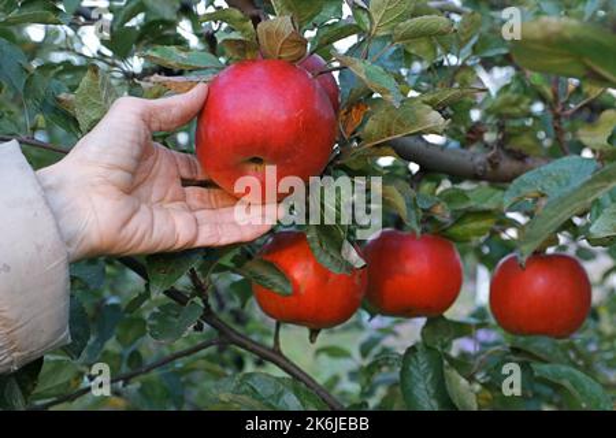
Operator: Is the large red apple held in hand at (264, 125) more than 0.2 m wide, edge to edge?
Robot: No.
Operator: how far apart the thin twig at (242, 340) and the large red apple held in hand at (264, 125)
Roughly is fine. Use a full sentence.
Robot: The straight-line distance between the thin twig at (242, 340) and the large red apple held in hand at (264, 125) is 0.25 m.
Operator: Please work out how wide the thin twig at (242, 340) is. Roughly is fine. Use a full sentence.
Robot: The estimated width of the thin twig at (242, 340) is 0.01 m.
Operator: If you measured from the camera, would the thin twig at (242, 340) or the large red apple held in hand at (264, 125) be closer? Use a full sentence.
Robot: Of the thin twig at (242, 340) and the large red apple held in hand at (264, 125), the lower depth value goes to the large red apple held in hand.
